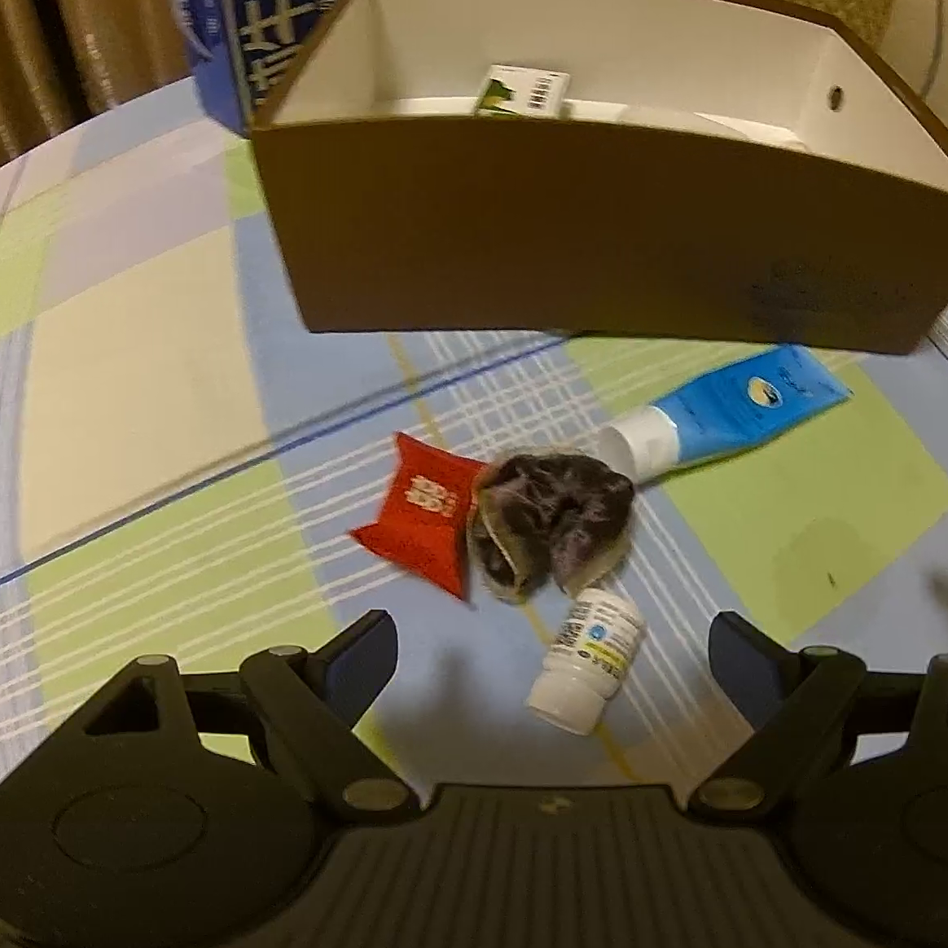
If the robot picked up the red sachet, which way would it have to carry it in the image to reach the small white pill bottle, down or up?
down
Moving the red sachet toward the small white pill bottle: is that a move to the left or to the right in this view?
right
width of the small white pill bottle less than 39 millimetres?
yes
